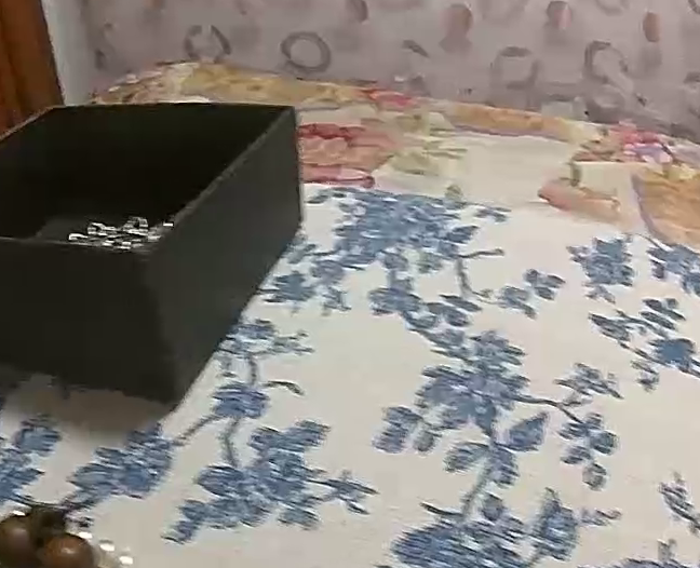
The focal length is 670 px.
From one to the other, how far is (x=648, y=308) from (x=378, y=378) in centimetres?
12.7

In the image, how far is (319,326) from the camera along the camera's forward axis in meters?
0.241

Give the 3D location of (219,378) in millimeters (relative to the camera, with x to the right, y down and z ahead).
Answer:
(-43, 31, 217)

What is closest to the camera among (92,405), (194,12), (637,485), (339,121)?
(637,485)

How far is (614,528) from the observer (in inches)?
6.66

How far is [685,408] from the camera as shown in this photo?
211 mm

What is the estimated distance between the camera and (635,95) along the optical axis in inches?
75.57

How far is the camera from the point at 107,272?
0.585 ft

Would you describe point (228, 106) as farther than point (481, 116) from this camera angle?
No

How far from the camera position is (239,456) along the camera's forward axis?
0.614 ft

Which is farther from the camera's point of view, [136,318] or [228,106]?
[228,106]

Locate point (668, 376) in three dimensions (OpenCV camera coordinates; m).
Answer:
(0.119, 0.027, 0.225)

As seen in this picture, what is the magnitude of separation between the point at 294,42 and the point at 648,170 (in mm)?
1289

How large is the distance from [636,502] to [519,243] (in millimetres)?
142

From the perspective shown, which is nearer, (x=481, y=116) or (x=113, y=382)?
(x=113, y=382)

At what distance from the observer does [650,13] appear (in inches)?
69.93

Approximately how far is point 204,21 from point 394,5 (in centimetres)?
62.3

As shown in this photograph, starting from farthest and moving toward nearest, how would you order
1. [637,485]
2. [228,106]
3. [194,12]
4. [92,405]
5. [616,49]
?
[194,12]
[616,49]
[228,106]
[92,405]
[637,485]

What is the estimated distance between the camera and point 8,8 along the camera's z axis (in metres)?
1.220

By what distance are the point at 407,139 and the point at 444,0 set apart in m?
0.957

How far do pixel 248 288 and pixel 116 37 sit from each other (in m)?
2.228

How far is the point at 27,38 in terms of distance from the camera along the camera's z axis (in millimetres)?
1406

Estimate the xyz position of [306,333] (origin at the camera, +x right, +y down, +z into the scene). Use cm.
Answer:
(-1.6, 1.8, 23.7)
